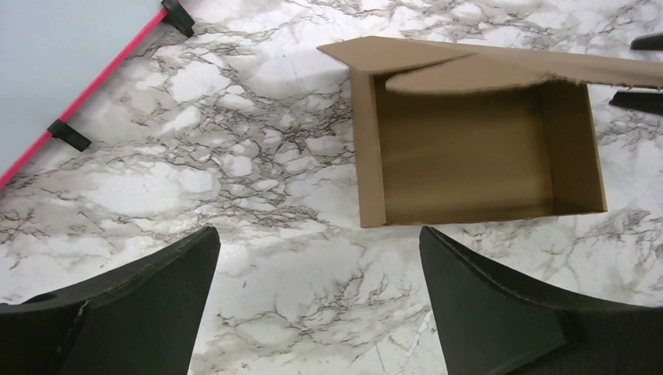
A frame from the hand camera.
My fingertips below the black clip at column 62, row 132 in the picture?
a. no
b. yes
b
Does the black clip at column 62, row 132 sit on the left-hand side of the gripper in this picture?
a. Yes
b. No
a
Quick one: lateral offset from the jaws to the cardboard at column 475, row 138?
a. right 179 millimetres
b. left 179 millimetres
a
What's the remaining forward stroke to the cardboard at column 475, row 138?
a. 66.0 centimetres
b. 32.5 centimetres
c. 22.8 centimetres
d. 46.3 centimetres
c
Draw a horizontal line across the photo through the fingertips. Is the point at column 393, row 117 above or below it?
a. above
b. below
a
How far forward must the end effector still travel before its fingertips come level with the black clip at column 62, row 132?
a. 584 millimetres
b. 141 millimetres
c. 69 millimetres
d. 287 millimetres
b
